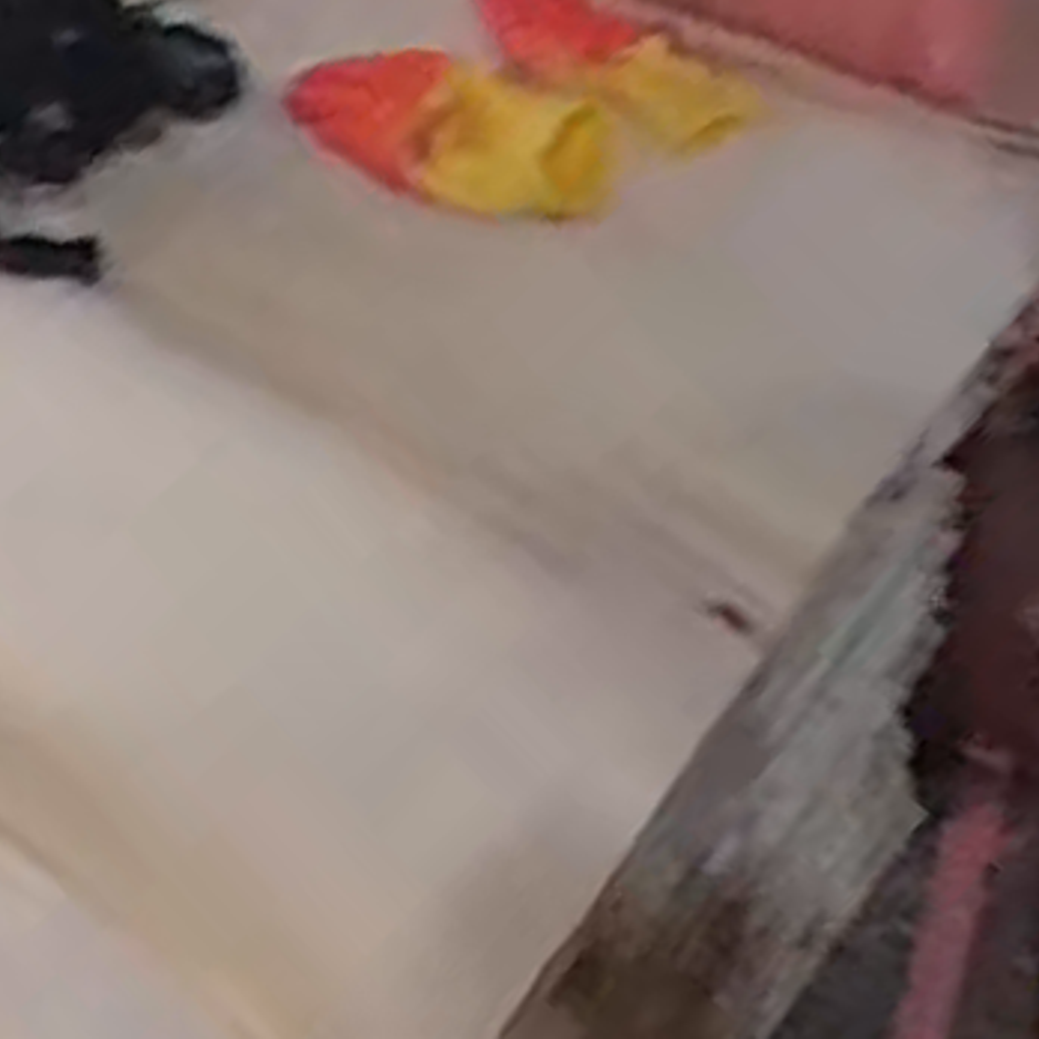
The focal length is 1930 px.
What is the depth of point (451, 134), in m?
1.134
